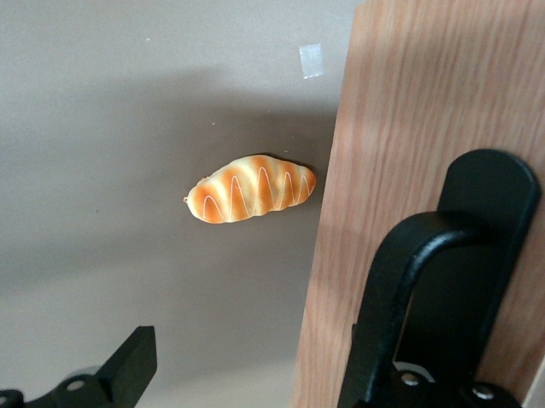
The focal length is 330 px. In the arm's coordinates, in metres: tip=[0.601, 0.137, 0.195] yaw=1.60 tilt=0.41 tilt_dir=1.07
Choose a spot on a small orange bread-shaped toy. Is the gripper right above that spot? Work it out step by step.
Small orange bread-shaped toy: pixel (258, 184)
Where the gripper would land: (197, 204)
Gap right in the picture: about 0.057 m
Gap up in the picture: about 0.015 m
Picture right, in the arm's axes = (cos(yaw), sin(yaw)) = (cos(1.60), sin(1.60)) = (-0.029, 1.000)
Picture up, in the arm's axes = (-sin(yaw), cos(yaw)) = (-1.000, -0.029)
Move = gap right * picture right + gap up * picture up = 0.057 * (-0.029, 1.000) + 0.015 * (-1.000, -0.029) = (-0.017, 0.057) m
Goal = tip + move = (0.601, 0.137) + (-0.017, 0.057) = (0.584, 0.194) m
Distance to move = sqrt((-0.017)^2 + 0.057^2) = 0.059 m
Lined up (within 0.02 m)? 0.059 >= 0.02, so no
